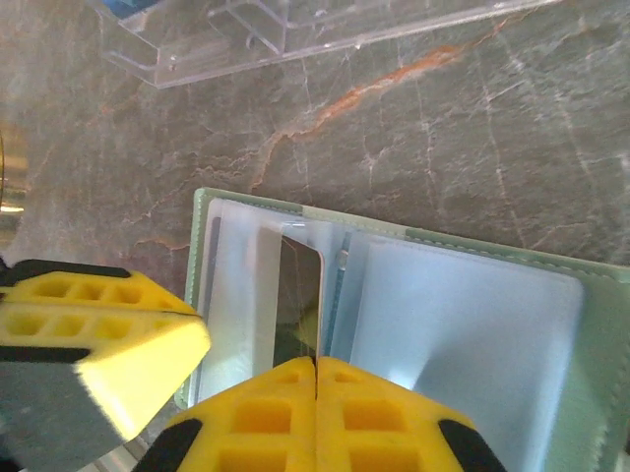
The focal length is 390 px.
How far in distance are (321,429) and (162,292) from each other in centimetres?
10.0

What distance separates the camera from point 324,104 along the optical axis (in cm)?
14.2

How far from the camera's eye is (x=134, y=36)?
0.773ft

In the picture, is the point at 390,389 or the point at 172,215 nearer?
the point at 390,389

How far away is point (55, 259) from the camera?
0.30 metres

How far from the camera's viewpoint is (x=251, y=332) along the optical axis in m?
0.14

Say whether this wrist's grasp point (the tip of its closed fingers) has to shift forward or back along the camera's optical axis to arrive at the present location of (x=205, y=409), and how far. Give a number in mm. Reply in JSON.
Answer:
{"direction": "back", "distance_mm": 27}

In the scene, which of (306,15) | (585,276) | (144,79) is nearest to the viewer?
(585,276)

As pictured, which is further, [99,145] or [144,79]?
[99,145]

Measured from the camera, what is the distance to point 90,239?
26.2 centimetres

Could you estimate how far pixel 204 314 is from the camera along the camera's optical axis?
16.9cm

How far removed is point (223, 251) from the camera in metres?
0.15

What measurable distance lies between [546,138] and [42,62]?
406 millimetres

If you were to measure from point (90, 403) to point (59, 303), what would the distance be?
3.5 cm

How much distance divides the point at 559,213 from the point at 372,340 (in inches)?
2.42

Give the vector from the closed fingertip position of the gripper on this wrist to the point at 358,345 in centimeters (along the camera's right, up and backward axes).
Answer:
(1.2, 0.0, -2.6)

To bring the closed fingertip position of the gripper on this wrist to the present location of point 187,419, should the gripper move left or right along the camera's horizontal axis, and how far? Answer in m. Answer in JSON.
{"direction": "left", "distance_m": 0.022}

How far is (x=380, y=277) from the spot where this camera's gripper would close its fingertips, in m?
0.04

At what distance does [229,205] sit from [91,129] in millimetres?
177

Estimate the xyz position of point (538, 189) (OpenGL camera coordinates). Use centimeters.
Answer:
(5.7, 1.1, -9.9)

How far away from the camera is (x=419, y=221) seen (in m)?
0.12

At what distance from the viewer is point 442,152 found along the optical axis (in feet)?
0.38

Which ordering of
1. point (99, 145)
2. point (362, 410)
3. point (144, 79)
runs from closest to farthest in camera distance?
1. point (362, 410)
2. point (144, 79)
3. point (99, 145)

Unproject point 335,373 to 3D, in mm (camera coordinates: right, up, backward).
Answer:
(3, -30, -81)

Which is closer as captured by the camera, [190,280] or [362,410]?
[362,410]

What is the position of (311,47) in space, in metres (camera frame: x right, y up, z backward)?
(-0.003, 0.071, -0.147)

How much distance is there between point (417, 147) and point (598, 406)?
0.08m
